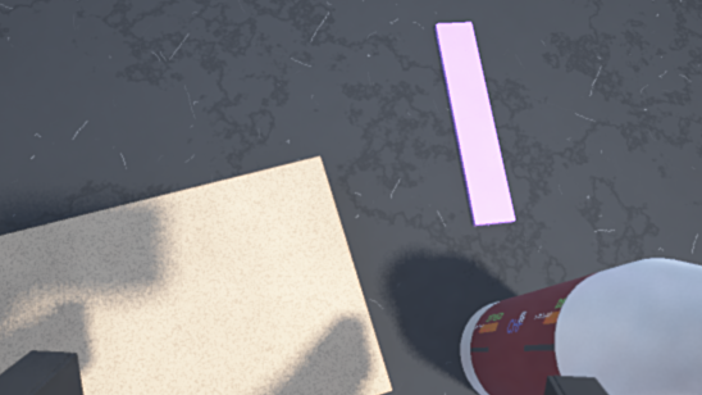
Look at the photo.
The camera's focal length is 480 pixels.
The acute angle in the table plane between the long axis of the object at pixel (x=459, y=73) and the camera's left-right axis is 83°.
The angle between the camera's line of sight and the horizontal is 71°.
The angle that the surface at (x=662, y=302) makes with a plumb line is 20°.
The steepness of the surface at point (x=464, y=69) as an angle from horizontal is 0°.
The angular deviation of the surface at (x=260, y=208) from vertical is 90°.
